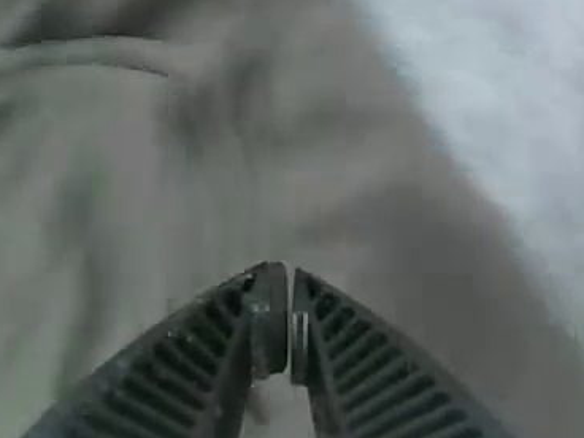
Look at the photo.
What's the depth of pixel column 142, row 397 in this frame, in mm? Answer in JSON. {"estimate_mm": 99}
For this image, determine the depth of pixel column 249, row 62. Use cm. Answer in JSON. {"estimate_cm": 18.7}
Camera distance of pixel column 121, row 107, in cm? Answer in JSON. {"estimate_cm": 18.7}
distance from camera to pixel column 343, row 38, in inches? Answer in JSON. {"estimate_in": 7.4}
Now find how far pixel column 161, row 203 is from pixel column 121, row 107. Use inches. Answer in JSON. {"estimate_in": 1.1}
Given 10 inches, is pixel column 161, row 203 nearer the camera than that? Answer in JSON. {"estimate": true}
